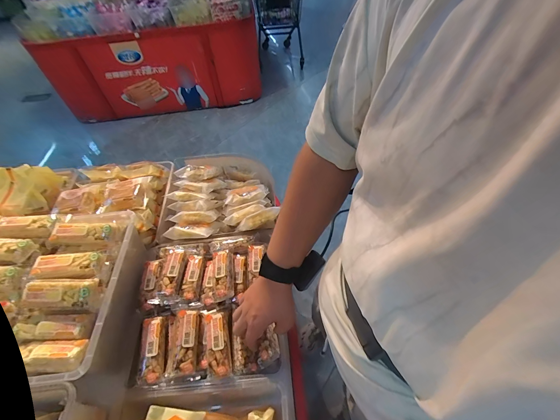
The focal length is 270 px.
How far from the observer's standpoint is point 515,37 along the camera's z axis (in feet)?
0.441

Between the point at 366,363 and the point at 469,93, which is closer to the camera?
the point at 469,93

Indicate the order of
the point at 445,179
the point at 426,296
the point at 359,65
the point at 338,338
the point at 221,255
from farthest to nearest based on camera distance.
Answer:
the point at 221,255 → the point at 338,338 → the point at 359,65 → the point at 426,296 → the point at 445,179

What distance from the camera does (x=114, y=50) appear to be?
1965 millimetres

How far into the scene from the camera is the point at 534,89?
5.15 inches

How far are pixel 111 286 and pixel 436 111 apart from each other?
1.712 ft

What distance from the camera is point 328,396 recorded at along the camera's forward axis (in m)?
1.087

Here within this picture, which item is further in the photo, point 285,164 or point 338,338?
point 285,164

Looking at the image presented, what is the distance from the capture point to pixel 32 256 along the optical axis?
486 millimetres

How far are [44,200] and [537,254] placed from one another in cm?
94.2

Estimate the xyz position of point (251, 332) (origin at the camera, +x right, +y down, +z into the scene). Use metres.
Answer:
(-0.049, 0.207, 0.457)

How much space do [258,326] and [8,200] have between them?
67.8 centimetres

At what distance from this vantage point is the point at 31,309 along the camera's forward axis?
0.437 metres

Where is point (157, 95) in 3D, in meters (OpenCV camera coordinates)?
(-1.024, -0.958, 2.257)

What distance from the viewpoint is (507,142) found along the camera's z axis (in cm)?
14.2

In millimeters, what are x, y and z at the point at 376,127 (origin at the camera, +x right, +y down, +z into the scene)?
(84, -72, 235)

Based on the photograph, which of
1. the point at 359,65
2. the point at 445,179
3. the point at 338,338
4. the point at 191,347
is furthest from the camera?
the point at 191,347

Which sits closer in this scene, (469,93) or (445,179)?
(469,93)

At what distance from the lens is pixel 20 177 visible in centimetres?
66.0

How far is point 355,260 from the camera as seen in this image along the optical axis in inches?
11.00

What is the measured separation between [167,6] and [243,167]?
1.852 m

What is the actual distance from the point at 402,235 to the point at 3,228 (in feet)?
2.210

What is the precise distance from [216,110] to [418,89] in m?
2.542
